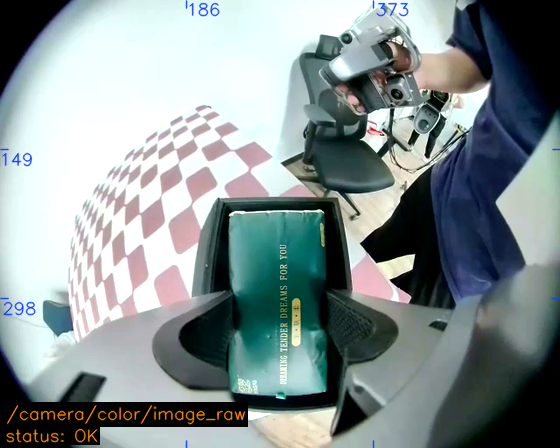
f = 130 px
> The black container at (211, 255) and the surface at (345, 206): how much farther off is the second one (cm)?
By about 95.2 centimeters.
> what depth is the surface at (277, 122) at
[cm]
Roughly 82.5 centimeters.
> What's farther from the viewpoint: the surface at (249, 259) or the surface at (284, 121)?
The surface at (284, 121) is the farther one.
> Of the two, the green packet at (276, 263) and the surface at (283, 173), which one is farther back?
I think the surface at (283, 173).
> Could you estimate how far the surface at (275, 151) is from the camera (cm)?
Depth: 105.4 centimeters.
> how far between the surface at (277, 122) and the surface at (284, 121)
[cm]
It's about 6.5 centimeters.
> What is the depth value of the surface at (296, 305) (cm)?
It's roughly 7.6 centimeters from the lens.
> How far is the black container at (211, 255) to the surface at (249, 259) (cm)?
Roughly 4.6 centimeters in a straight line.
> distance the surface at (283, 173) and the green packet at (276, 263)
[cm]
~22.3 centimeters
